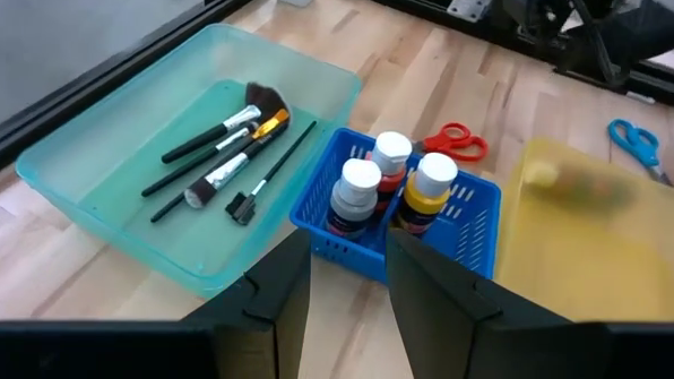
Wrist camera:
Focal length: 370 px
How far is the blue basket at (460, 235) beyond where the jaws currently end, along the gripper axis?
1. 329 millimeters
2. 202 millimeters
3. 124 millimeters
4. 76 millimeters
2
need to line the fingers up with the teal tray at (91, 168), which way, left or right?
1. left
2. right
1
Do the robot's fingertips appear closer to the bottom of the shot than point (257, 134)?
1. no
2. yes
2
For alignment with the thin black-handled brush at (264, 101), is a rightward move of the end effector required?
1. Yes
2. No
2
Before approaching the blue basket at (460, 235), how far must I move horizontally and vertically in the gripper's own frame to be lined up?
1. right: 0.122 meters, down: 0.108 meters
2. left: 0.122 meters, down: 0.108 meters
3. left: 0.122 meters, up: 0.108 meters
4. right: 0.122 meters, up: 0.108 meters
1
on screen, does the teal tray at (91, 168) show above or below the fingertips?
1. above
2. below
1
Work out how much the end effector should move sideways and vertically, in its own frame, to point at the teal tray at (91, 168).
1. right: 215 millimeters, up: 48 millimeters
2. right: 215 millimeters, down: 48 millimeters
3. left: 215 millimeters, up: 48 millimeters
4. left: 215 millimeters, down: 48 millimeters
4
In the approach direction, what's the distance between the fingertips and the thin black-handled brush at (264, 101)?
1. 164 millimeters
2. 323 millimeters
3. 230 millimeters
2
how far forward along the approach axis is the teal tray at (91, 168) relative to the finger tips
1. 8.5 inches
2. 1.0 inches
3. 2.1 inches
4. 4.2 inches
1
